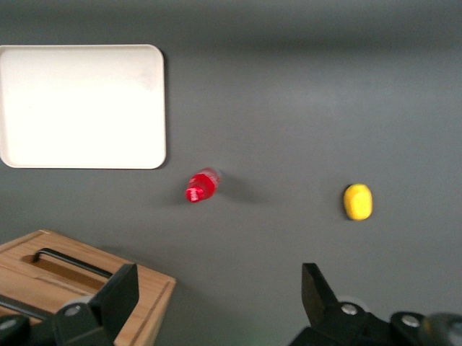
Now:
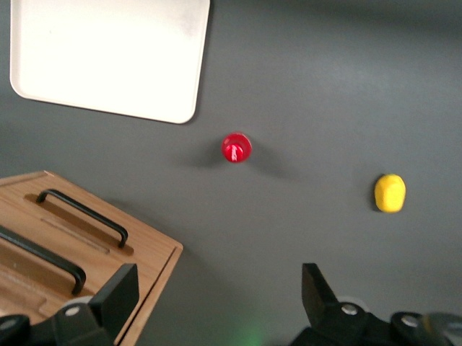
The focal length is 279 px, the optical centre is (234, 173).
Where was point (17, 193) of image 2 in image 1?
[14, 257]
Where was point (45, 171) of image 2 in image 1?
[40, 231]
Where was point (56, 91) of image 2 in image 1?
[41, 157]
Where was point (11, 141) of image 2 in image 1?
[7, 208]
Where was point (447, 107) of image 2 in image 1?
[396, 114]
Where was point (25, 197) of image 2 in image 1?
[21, 259]
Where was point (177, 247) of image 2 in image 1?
[169, 282]
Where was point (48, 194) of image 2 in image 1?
[41, 253]
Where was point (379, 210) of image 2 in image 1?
[350, 219]
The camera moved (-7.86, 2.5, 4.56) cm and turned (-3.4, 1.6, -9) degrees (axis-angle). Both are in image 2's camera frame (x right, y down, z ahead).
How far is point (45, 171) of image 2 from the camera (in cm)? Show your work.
Match in image 1: (40, 231)
Lens distortion: small
Without the rotation = (40, 231) rotated by (3.4, -1.6, 9) degrees = (24, 183)
Disparity in x = 24 − 45 = -21 px
Pixels from centre = 24 − 234 = -210 px
Depth = (focal length × move right − pixels from centre × move ahead) / disparity = (279 × (-7.86) − (-210) × 4.56) / (-21) = (-2192.94 − (-957.6)) / (-21) = -1235.34 / (-21) = 58.8 cm
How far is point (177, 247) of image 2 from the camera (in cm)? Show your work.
Match in image 1: (169, 282)
Lens distortion: small
Without the rotation = (169, 282) rotated by (3.4, -1.6, 9) degrees = (147, 252)
Disparity in x = 147 − 177 = -30 px
Pixels from centre = 147 − 234 = -87 px
Depth = (focal length × move right − pixels from centre × move ahead) / disparity = (279 × (-7.86) − (-87) × 4.56) / (-30) = (-2192.94 − (-396.72)) / (-30) = -1796.22 / (-30) = 59.9 cm
